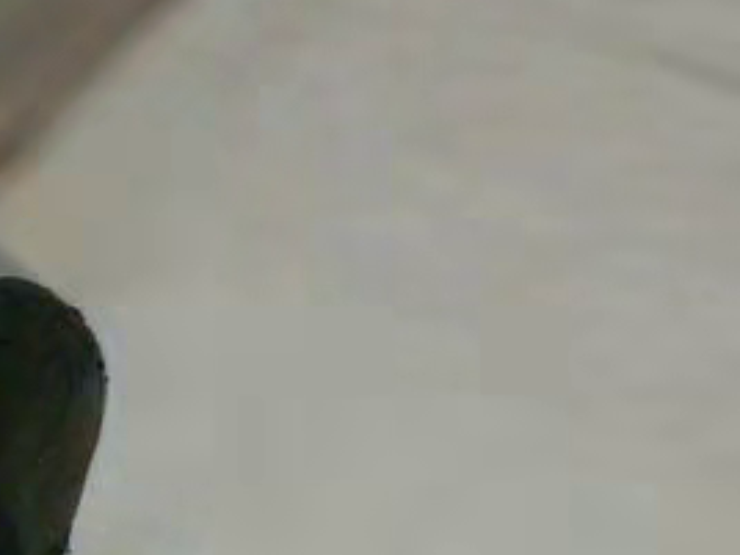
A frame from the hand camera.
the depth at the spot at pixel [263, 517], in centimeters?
40.3
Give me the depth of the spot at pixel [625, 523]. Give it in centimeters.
35.4
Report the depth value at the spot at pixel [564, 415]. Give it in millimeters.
401
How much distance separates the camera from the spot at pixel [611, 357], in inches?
16.4
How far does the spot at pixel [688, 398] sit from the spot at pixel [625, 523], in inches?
2.3
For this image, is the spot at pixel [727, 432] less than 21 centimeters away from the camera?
nope
